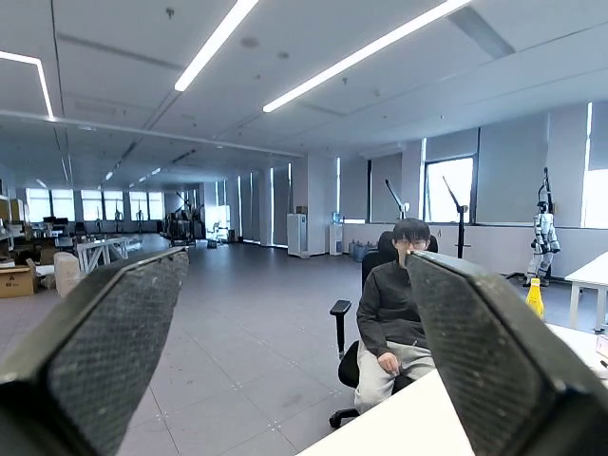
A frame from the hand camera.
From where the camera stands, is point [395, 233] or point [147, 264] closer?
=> point [147, 264]
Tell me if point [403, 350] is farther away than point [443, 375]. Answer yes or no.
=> yes
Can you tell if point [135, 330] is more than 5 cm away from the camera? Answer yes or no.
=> yes
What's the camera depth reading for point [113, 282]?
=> ~6.5 cm
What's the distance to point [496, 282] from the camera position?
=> ~6.5 cm
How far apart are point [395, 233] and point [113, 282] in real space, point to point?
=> ~142.2 cm
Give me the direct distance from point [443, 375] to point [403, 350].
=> ~133.0 cm
